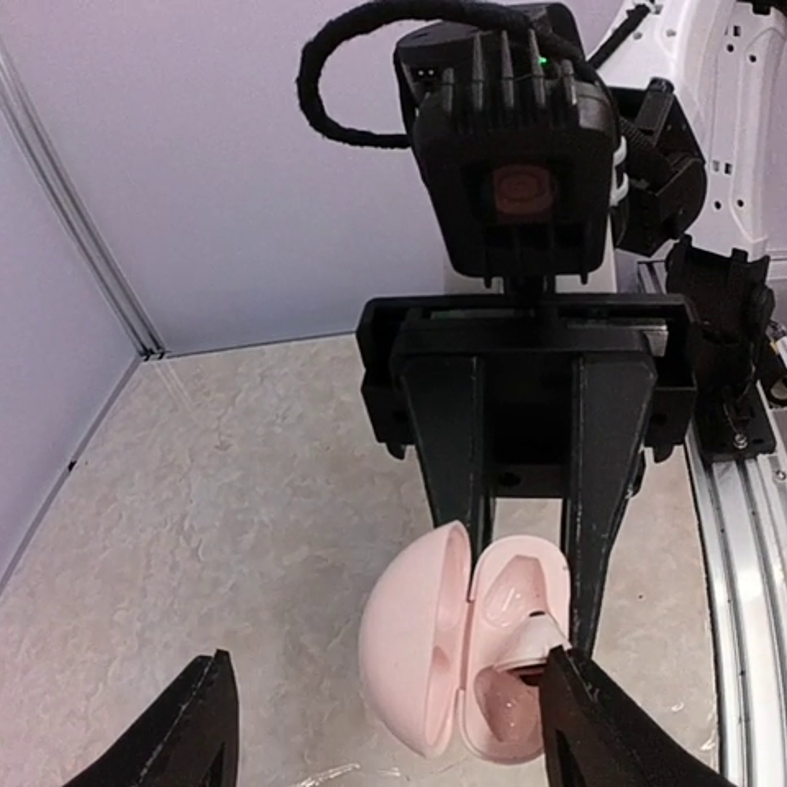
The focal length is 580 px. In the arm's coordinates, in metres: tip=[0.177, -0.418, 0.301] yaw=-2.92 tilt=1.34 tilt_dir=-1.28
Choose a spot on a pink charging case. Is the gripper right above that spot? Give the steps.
Pink charging case: at (446, 635)
Going straight down, the gripper lands at: (390, 684)
Offset right in the image ~ 0.010 m
Offset up in the image ~ 0.010 m
Image right, in the arm's axes = (cos(yaw), sin(yaw)) = (cos(-2.92), sin(-2.92)) = (-0.976, -0.220)
Image up, in the arm's axes = (-sin(yaw), cos(yaw)) = (0.220, -0.976)
Move = offset right * image right + offset up * image up = 0.010 * (-0.976, -0.220) + 0.010 * (0.220, -0.976) = (-0.008, -0.012) m
Target = tip + move = (0.177, -0.418) + (-0.008, -0.012) = (0.169, -0.430) m
Distance to move = sqrt((-0.008)**2 + (-0.012)**2) = 0.014 m
Lined up (within 0.02 m)? 0.014 < 0.02, so yes
